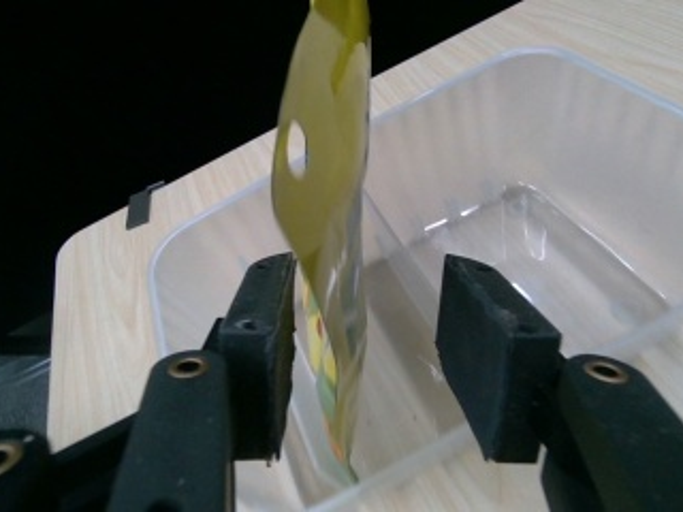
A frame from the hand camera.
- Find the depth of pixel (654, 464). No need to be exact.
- roughly 5 cm
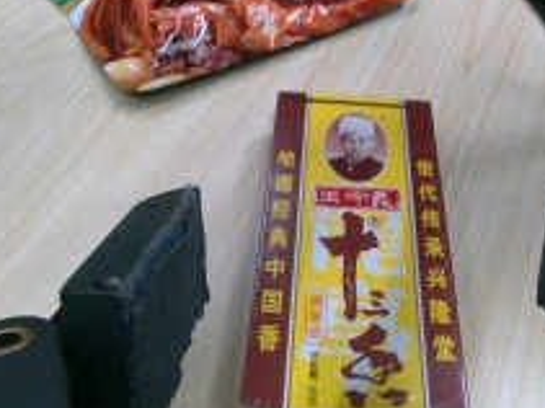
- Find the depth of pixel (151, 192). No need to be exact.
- roughly 21 cm
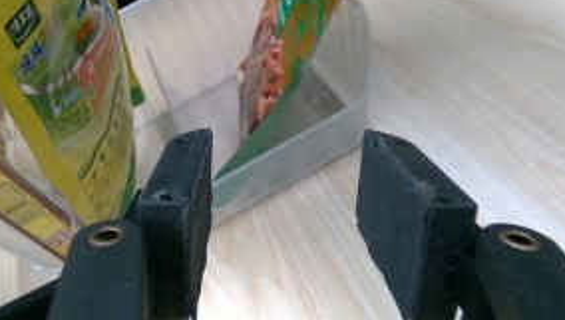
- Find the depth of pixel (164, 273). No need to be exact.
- roughly 7 cm
